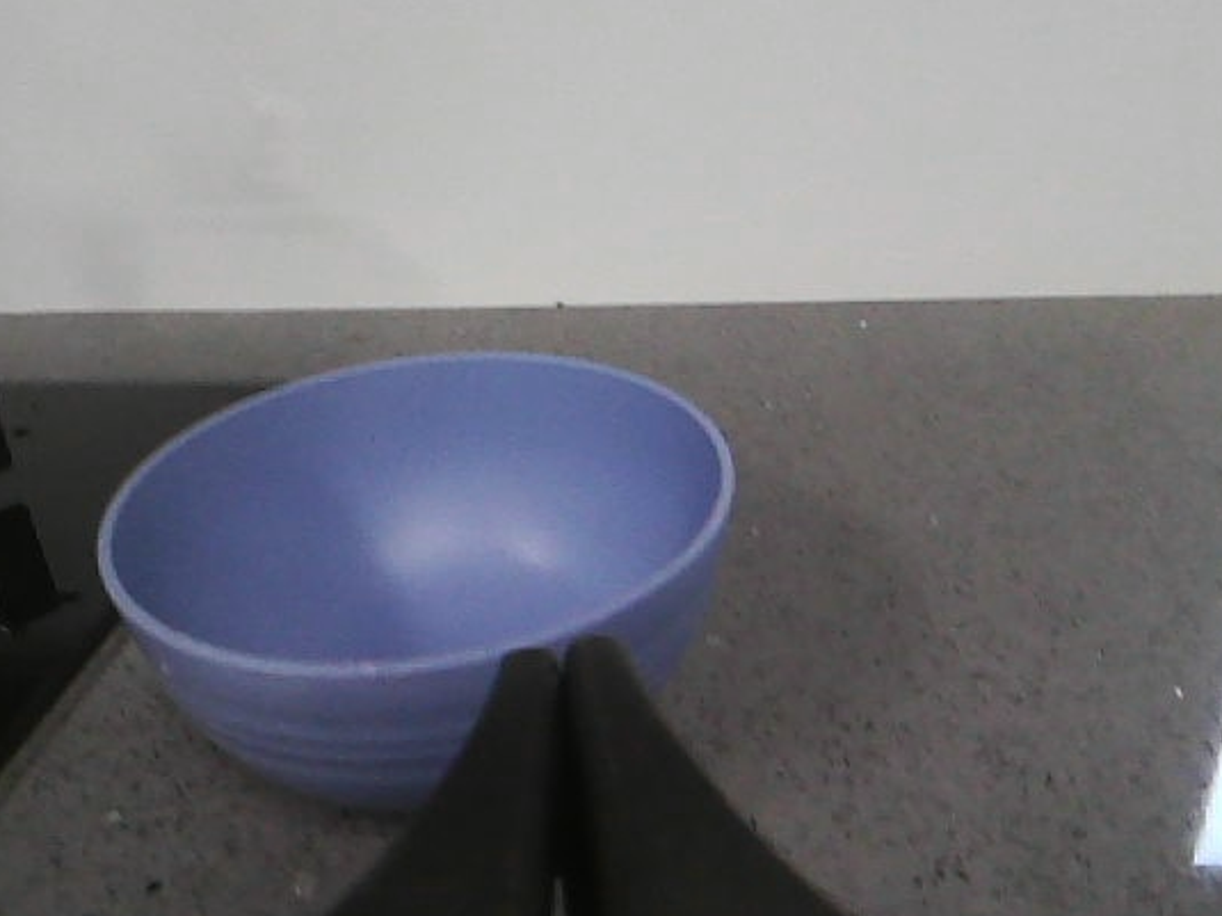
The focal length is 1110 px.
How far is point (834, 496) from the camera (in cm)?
39.0
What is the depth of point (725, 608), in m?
0.337
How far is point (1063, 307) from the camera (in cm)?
52.5
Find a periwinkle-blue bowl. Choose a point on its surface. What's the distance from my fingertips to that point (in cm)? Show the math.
Where the fingertips would meet: pixel (572, 727), depth ≈ 11.7 cm
Periwinkle-blue bowl: pixel (325, 563), depth ≈ 33.5 cm
Forward = object depth - fingertip depth = 33.5 - 11.7 = 21.8 cm
Right of the fingertips ≈ -7.3 cm
Down from the fingertips ≈ 1.0 cm
Total distance = √(forward² + right² + down²) = √(21.8² + (-7.3)² + 1.0²) = 23.0 cm
